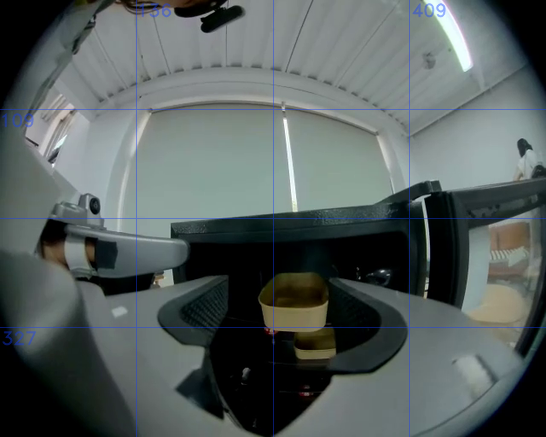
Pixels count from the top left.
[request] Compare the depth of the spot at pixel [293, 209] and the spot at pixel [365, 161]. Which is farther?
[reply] the spot at pixel [365, 161]
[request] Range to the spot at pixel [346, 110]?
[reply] 1.42 meters
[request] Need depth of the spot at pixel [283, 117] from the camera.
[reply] 1.34 meters
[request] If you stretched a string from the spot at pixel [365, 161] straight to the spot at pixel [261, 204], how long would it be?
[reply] 1.63 meters
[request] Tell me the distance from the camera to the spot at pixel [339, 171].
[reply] 1.40 meters
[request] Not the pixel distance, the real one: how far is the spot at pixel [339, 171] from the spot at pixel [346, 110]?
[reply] 1.04 meters
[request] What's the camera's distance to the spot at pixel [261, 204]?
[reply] 1.16 meters
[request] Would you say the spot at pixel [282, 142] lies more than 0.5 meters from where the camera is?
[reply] yes
